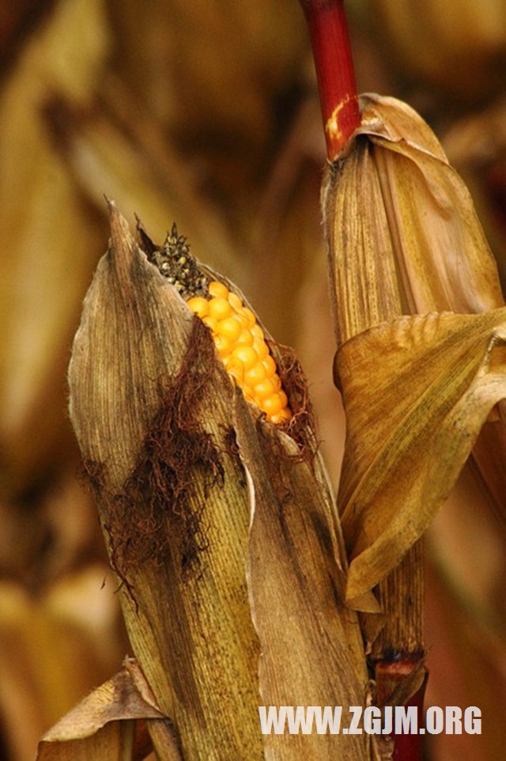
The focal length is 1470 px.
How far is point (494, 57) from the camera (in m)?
0.59
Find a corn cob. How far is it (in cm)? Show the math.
Location: (227, 327)
Edge pixels: (167, 237), (288, 419)
Span in pixels = √((288 - 167)² + (419 - 237)²) = 219 px
True span ≈ 6.7 cm
Depth = focal length · true span / span in pixels = 1470 · 6.7 / 219 = 45.0 cm
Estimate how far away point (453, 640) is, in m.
0.59
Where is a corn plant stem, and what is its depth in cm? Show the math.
Location: (402, 642)
Edge pixels: (400, 759), (414, 544)
Span in pixels = √((414 - 400)² + (759 - 544)²) = 215 px
True span ≈ 6.5 cm
Depth = focal length · true span / span in pixels = 1470 · 6.5 / 215 = 44.4 cm
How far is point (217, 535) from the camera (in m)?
0.43
